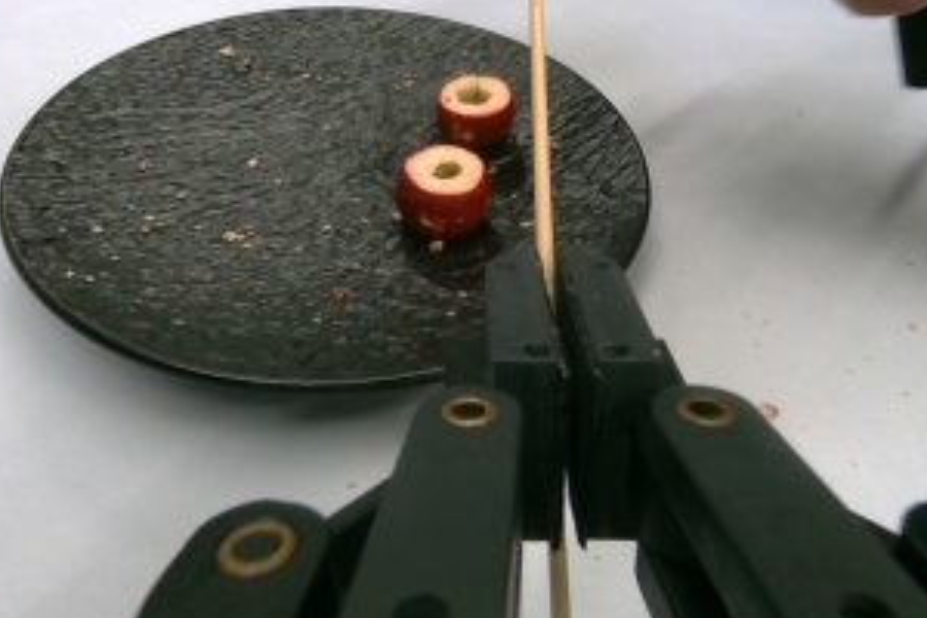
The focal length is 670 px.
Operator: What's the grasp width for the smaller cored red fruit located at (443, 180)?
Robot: about 2.9 cm
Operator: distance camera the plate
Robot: about 20.5 cm
